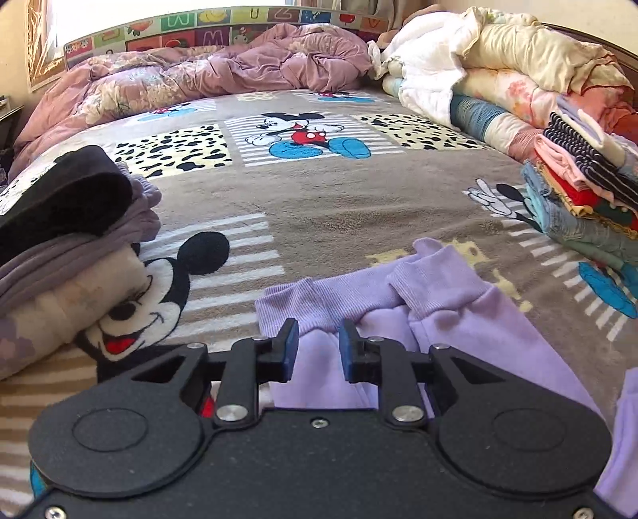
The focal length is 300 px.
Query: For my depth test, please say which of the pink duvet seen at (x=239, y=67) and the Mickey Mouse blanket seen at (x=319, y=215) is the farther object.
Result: pink duvet
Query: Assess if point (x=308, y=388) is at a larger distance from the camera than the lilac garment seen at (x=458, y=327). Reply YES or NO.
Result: NO
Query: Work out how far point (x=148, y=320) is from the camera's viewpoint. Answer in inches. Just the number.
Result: 8.4
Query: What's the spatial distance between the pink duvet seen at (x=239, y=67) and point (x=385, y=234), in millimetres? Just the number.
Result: 1063
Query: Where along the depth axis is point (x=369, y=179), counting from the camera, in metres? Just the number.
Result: 0.425
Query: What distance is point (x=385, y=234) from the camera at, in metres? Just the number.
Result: 0.324
